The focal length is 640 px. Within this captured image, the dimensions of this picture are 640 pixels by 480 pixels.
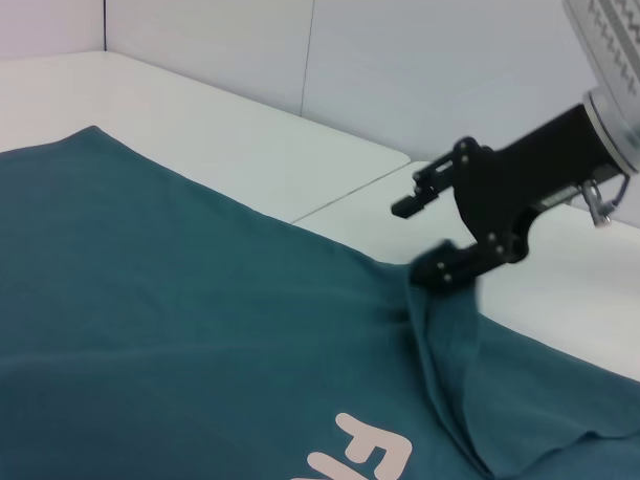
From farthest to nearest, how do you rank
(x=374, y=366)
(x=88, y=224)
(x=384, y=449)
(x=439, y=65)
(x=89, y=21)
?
(x=89, y=21) → (x=439, y=65) → (x=88, y=224) → (x=374, y=366) → (x=384, y=449)

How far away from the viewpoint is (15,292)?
43.8 cm

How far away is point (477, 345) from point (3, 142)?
0.526 meters

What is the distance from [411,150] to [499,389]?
0.478 m

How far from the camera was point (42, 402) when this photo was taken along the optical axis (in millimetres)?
352

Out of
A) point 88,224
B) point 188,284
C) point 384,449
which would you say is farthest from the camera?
point 88,224

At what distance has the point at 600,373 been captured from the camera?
1.468ft

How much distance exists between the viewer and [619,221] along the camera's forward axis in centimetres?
73.1

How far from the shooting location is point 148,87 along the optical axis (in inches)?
36.37

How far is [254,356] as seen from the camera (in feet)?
1.353

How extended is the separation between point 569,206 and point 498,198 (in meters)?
0.373

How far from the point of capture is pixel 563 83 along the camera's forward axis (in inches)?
28.54

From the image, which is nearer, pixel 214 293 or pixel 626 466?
pixel 626 466

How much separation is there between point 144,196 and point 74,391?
0.880ft

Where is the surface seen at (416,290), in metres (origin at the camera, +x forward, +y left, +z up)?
(0.474, -0.071, -0.038)

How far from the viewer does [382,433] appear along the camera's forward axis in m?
0.370

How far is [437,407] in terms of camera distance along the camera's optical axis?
395mm

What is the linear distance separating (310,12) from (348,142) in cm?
18.4

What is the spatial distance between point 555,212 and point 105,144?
0.503 m

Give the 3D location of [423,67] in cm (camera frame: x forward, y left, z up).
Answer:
(80.4, -13.0, 21.6)

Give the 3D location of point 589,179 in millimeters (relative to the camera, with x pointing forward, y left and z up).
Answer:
(387, -161, 36)

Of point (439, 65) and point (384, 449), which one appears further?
point (439, 65)

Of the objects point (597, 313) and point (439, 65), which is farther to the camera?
point (439, 65)
